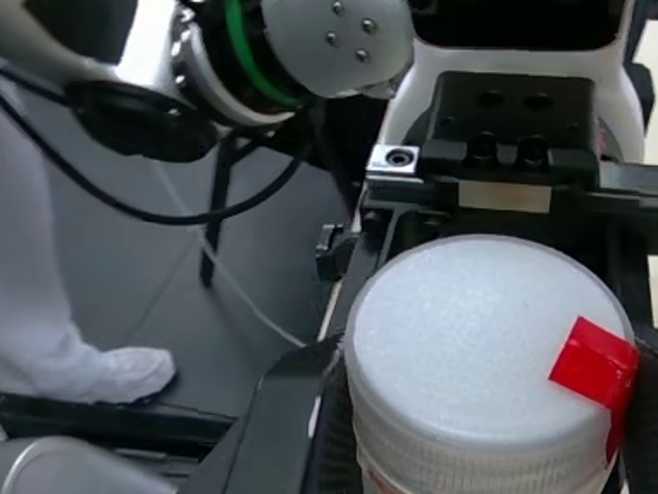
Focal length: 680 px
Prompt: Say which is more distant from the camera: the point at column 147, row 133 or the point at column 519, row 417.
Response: In this photo, of the point at column 147, row 133 and the point at column 519, row 417, the more distant one is the point at column 147, row 133.

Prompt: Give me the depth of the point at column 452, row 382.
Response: The point at column 452, row 382 appears at a camera distance of 8.1 cm.

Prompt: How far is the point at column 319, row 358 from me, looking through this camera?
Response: Seen from the camera, the point at column 319, row 358 lies at a depth of 8.5 cm.

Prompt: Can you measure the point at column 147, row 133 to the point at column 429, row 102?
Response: The actual distance between the point at column 147, row 133 and the point at column 429, row 102 is close to 20.2 cm.

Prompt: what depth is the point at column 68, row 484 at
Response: Along the camera's viewing axis, the point at column 68, row 484 is 41.8 cm out.

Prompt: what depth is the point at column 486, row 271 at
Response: The range from the camera to the point at column 486, row 271 is 9.3 cm.

